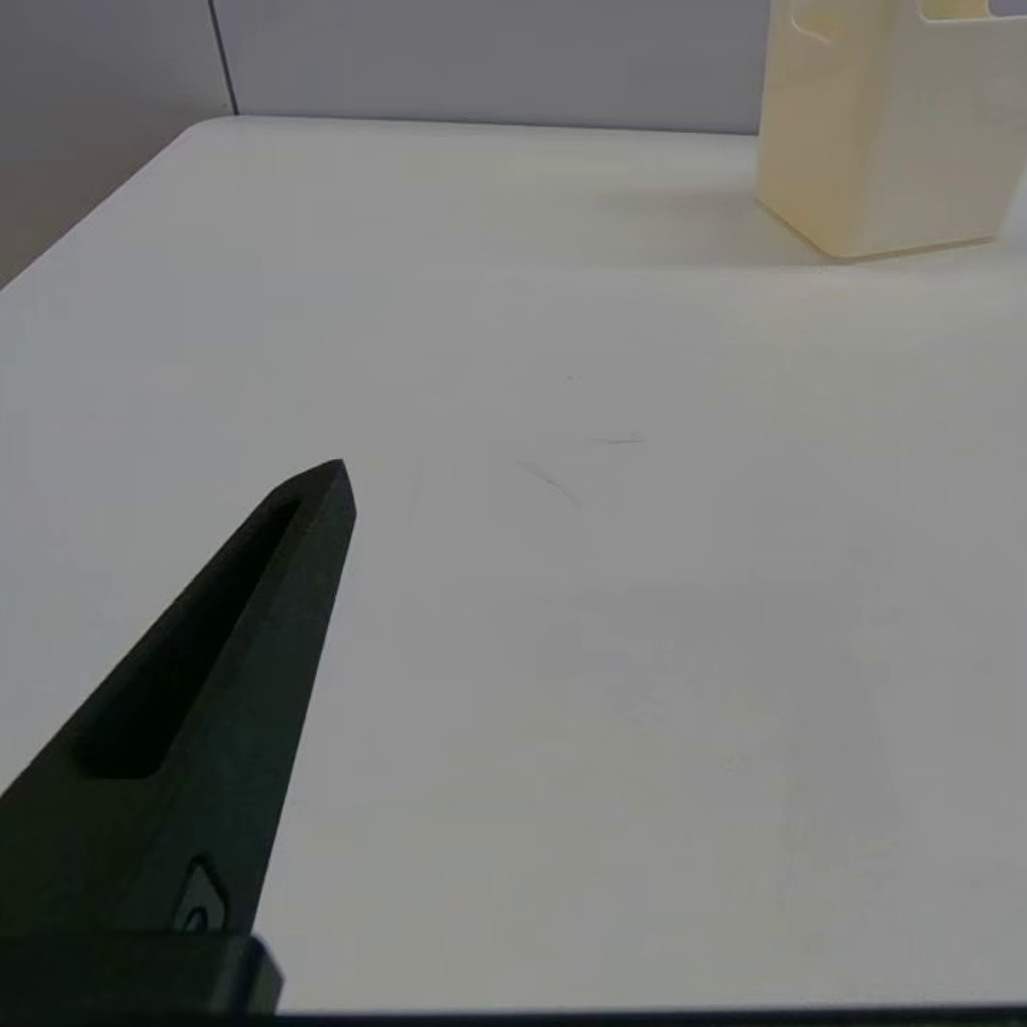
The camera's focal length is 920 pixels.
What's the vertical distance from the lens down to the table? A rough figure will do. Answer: 20 centimeters.
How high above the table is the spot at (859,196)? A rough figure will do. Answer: 3 centimeters.
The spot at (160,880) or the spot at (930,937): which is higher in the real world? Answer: The spot at (160,880).
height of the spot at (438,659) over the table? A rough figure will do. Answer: 0 centimeters.
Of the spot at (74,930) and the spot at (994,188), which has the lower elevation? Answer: The spot at (994,188).
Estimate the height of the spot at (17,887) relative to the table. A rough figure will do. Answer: 14 centimeters.
